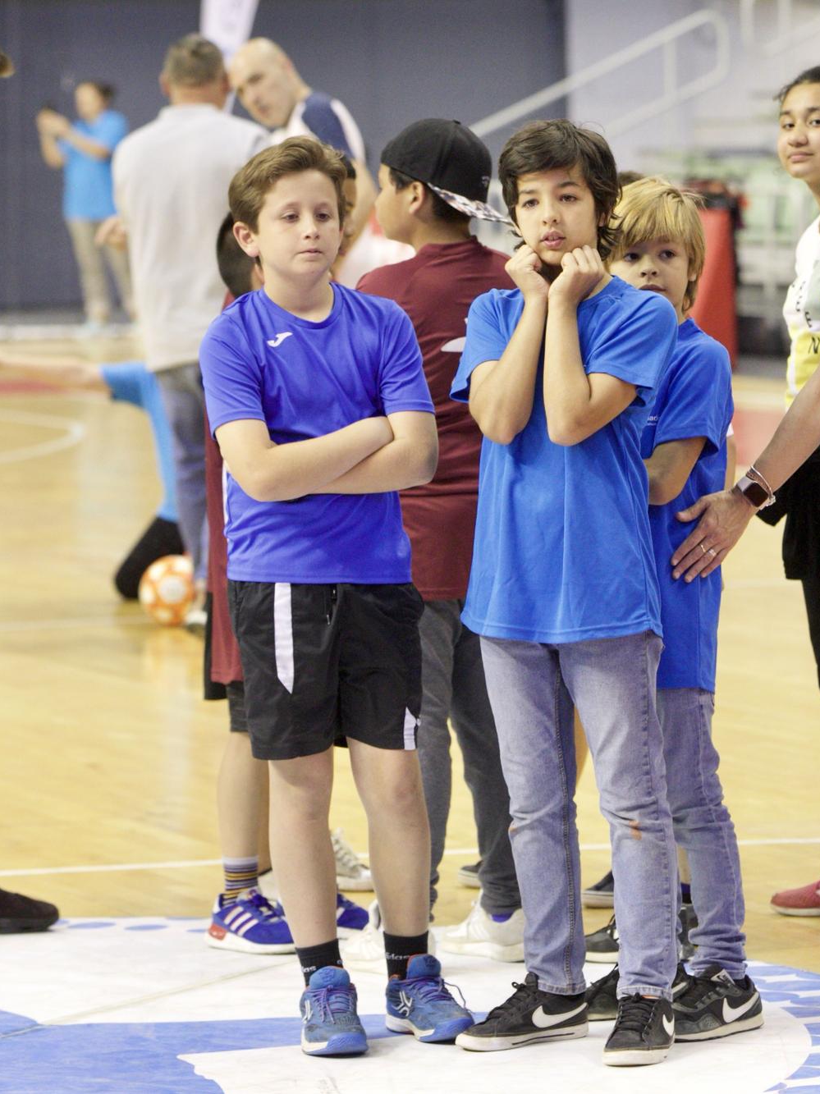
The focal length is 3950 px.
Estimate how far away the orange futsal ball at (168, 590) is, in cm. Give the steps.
Edge pixels: (170, 555), (170, 626)
True size across the line of sight: about 26.9 cm
Size in pixels = 626 - 555 = 71 px
Depth = focal length * true size / size in pixels = 3950 * 26.9 / 71 = 1496.5 cm
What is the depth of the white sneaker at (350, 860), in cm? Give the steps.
Edge pixels: (340, 829), (348, 892)
True size across the line of sight: about 14.6 cm
Size in pixels = sqrt((348 - 340)^2 + (892 - 829)^2) = 64 px
Depth = focal length * true size / size in pixels = 3950 * 14.6 / 64 = 901.1 cm
